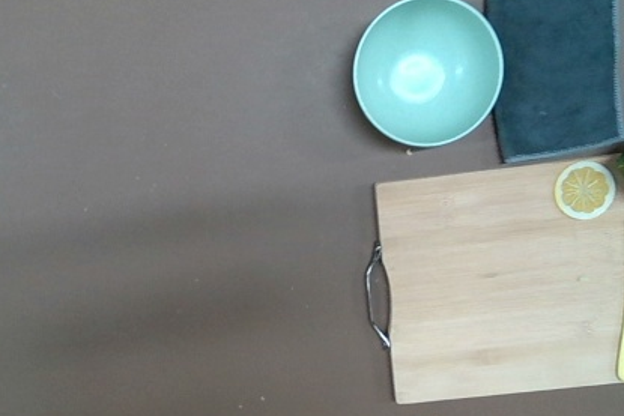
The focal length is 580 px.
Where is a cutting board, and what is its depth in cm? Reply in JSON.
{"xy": [533, 287], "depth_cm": 59.0}
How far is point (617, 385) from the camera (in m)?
0.609
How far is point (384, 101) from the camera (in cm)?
56.1
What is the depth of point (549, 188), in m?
0.574
